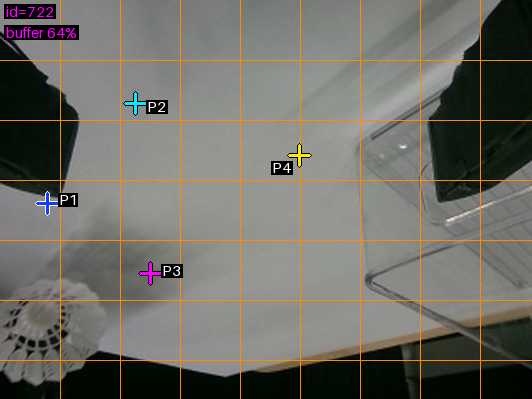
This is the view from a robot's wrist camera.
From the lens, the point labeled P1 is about 26.3 centimetres away.
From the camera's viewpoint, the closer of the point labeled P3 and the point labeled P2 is the point labeled P2.
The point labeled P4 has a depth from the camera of 20.4 centimetres.
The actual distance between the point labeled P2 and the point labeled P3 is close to 19.9 centimetres.
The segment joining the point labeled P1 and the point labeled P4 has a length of 18.5 centimetres.
